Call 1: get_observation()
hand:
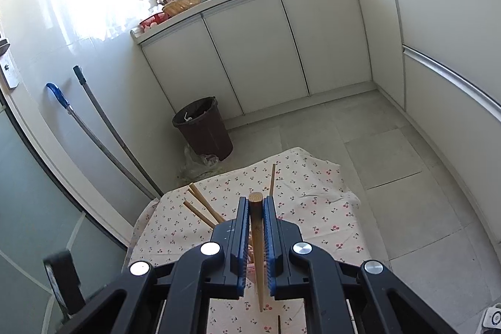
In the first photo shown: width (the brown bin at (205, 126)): 21.1 cm.
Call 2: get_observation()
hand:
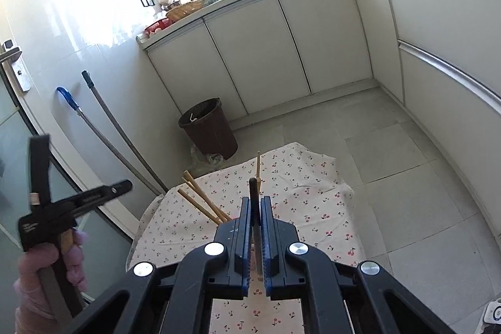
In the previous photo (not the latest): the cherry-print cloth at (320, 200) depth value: 50.8 cm.
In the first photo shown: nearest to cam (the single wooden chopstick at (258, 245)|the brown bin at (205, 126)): The single wooden chopstick.
